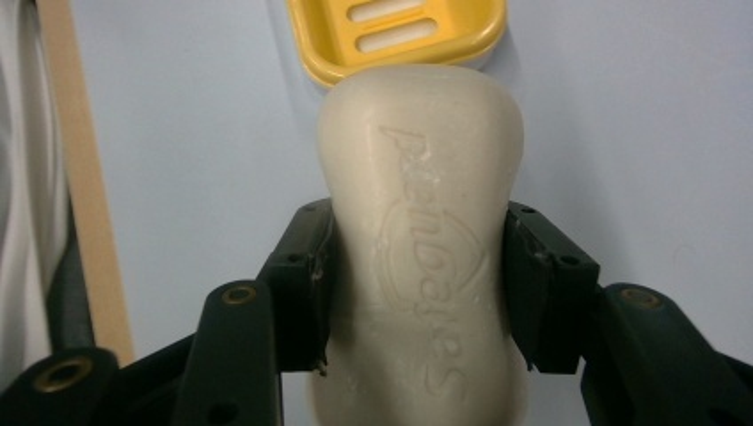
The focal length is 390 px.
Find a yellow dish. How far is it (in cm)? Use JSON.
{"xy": [356, 34], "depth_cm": 19.4}
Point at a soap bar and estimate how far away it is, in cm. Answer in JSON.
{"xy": [421, 123], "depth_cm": 7.3}
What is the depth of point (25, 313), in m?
0.231
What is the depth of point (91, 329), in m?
0.231
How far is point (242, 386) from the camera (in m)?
0.047
